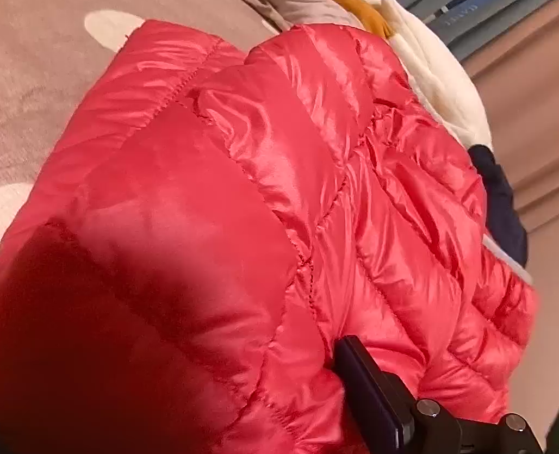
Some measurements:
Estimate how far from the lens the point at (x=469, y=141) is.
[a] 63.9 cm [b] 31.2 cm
a

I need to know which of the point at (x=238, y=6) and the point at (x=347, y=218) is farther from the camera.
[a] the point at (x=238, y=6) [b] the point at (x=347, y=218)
a

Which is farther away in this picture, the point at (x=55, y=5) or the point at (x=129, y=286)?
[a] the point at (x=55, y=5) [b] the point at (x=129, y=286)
a

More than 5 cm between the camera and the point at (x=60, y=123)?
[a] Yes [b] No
a

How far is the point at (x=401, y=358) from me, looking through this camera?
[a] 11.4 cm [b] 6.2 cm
a

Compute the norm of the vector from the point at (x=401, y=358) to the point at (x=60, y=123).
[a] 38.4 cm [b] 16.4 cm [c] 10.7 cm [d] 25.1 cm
b

